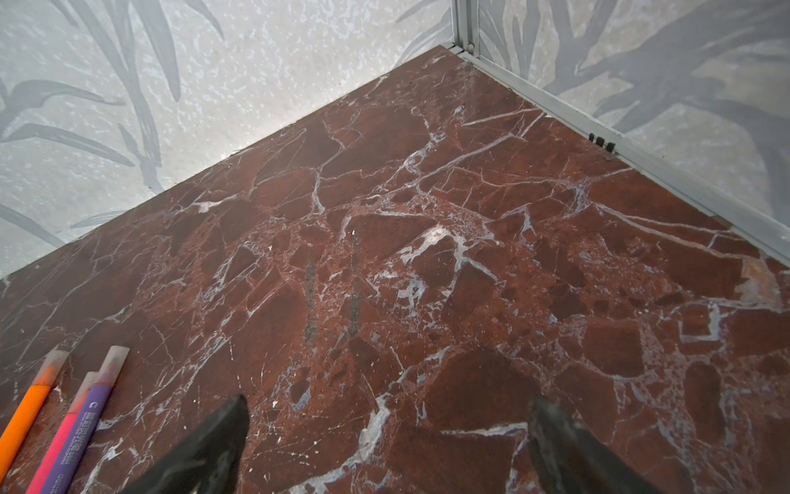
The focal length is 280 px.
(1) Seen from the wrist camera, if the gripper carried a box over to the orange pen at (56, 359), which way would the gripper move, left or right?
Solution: left
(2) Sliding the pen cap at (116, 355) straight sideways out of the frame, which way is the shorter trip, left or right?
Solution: left
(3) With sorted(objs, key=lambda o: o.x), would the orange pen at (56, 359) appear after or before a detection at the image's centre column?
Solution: before
